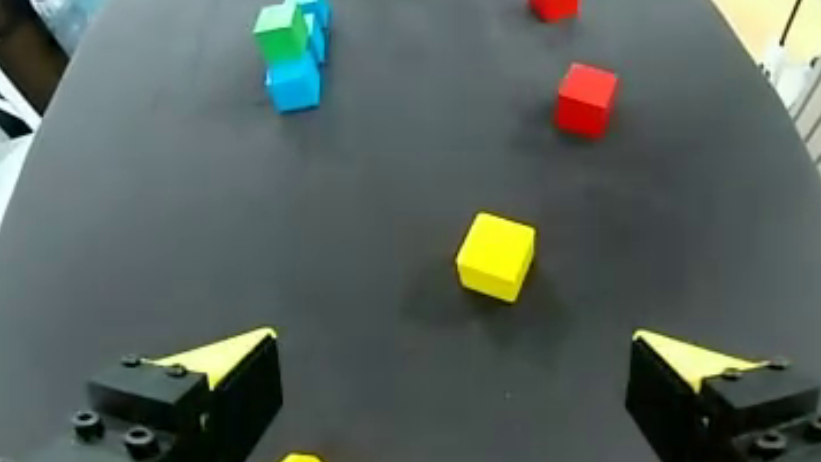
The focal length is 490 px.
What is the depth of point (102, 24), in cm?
47.7
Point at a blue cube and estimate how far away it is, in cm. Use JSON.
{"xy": [295, 83], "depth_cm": 32.1}
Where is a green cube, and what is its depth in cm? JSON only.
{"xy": [279, 31], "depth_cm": 30.5}
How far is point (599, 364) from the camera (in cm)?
21.9
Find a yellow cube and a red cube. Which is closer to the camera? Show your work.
Yellow cube: pixel (493, 260), depth ≈ 22.7 cm
Red cube: pixel (585, 95), depth ≈ 28.0 cm
Comparison: 22.7 < 28.0
Closer: yellow cube
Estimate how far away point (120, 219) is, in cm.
30.0
